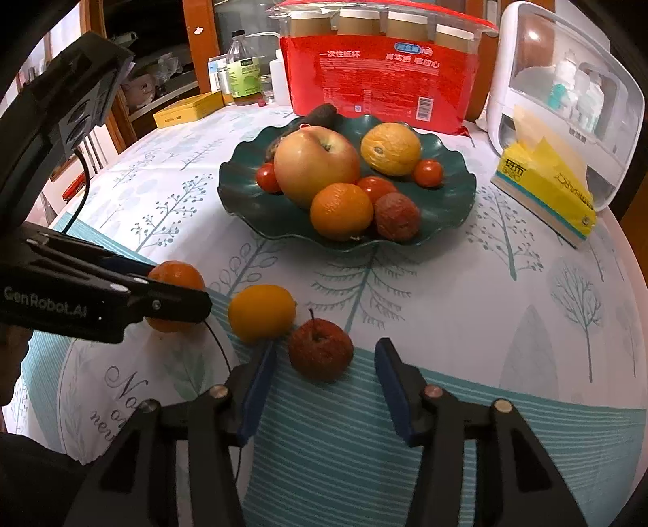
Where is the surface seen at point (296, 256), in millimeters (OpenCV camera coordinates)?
(-20, -16, 173)

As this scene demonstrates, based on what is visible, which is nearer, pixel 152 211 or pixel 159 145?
pixel 152 211

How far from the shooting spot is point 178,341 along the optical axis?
13.7 cm

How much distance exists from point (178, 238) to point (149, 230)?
0.051m

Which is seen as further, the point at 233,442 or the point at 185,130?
the point at 185,130

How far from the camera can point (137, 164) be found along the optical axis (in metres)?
0.326

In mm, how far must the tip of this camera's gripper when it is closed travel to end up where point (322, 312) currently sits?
24

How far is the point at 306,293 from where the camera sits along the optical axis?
15.5 centimetres

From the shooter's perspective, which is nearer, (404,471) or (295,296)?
(404,471)

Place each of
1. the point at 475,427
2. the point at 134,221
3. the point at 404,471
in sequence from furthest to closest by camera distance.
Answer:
the point at 134,221, the point at 404,471, the point at 475,427

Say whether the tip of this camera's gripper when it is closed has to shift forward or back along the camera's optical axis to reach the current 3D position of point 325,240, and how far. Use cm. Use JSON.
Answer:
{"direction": "forward", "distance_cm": 2.7}

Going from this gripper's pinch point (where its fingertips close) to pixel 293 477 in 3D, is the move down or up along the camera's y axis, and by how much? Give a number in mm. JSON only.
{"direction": "down", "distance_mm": 62}

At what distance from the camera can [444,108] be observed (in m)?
0.270

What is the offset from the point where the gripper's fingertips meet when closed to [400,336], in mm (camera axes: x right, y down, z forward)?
(42, -3, 6)

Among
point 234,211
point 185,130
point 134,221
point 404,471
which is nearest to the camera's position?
point 404,471

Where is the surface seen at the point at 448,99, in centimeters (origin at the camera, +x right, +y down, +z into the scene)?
(18.1, -26.1, 25.6)

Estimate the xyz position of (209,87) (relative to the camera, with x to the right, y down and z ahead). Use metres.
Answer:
(-0.339, -0.562, 0.507)

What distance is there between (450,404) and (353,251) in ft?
0.408

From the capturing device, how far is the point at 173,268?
0.127 meters

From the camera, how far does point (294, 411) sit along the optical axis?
4.50 inches

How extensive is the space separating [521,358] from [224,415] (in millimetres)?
169

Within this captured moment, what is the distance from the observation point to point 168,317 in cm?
10.4

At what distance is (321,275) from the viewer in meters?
0.162

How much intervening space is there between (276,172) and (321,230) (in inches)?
2.31

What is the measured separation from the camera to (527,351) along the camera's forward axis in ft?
0.391

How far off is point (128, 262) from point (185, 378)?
8.5 cm

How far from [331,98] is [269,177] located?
0.736ft
